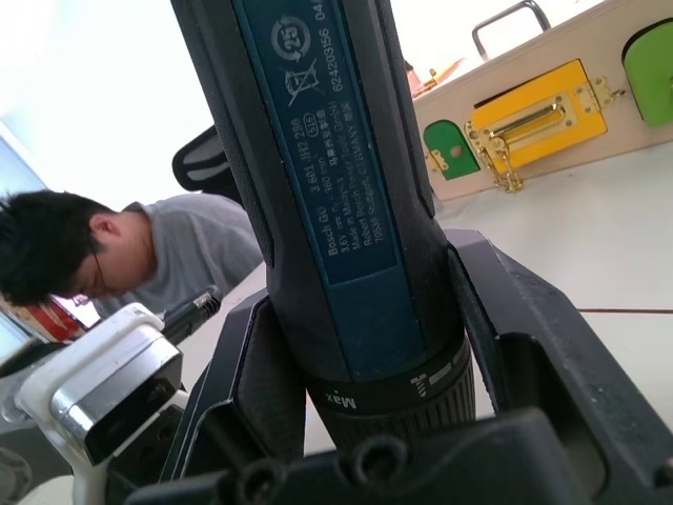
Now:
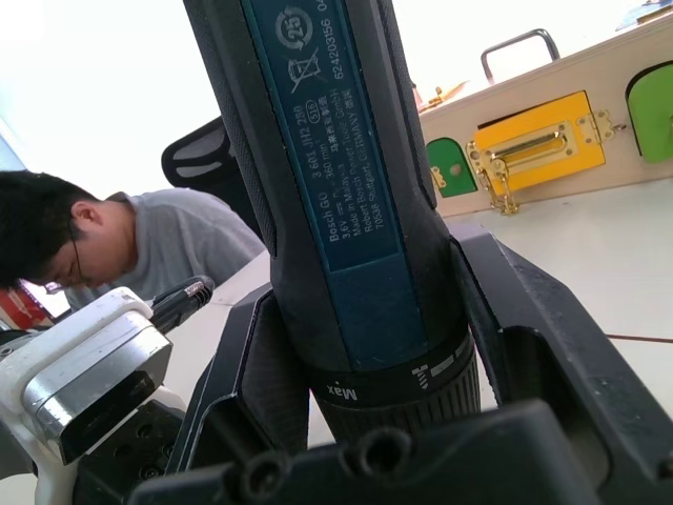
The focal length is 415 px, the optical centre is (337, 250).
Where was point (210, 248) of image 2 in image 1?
[226, 249]
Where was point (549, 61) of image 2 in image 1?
[540, 32]
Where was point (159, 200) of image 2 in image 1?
[172, 206]
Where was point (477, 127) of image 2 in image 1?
[474, 107]
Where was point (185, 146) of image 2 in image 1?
[194, 150]
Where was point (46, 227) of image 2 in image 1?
[68, 243]
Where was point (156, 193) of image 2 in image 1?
[169, 199]
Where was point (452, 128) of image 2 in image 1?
[449, 110]
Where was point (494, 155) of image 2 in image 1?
[493, 133]
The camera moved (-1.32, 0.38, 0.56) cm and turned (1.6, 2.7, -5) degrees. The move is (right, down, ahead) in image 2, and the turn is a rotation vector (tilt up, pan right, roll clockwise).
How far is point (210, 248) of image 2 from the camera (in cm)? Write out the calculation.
Same point in image 1: (226, 249)
Lens distortion: small
Without the rotation = (226, 249) rotated by (-1.6, -2.7, 5) degrees = (205, 250)
Parallax in x = 205 - 210 = -5 px, too small to triangulate
Depth ≈ 85.7 cm
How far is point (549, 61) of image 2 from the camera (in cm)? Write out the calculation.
Same point in image 1: (540, 32)
Lens distortion: small
Without the rotation = (540, 32) rotated by (-1.6, -2.7, 5) degrees = (531, 68)
Parallax in x = 531 - 549 = -18 px
Pixels from centre = 531 - 337 = 194 px
Depth = (focal length * move right - pixels from centre * move ahead) / parallax = (415 * (-1.32) - 194 * 0.56) / (-18) = (-547.8 - 108.64) / (-18) = -656.44 / (-18) = 36.5 cm
